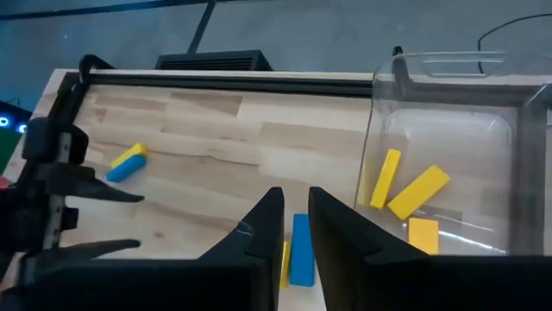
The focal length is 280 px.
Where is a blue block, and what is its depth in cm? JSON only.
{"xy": [302, 262], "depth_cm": 36.3}
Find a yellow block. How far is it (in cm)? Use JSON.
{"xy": [434, 178], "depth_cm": 33.4}
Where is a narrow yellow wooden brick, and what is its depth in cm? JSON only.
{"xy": [423, 227], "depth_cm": 31.0}
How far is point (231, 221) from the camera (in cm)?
43.5
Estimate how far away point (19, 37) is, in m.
2.941
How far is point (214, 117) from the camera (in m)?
0.512
